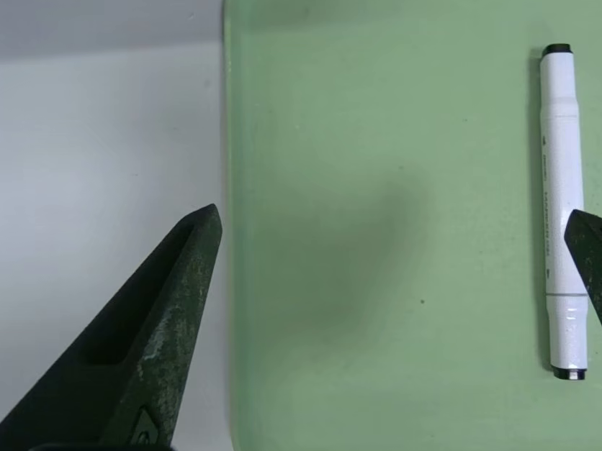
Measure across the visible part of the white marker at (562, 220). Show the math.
True span ≈ 15.7 cm
Endpoints: (555, 44), (570, 379)
Span in the image = sqrt((570 - 555)^2 + (379 - 44)^2) = 335 px
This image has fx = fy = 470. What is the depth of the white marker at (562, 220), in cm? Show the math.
Depth = focal length * true span / span in the image = 470 * 15.7 / 335 = 22.0 cm
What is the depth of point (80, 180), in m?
0.237
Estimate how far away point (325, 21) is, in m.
0.241
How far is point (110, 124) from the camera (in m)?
0.240
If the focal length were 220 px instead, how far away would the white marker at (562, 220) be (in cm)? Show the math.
Depth = focal length * true span / span in the image = 220 * 15.7 / 335 = 10.3 cm
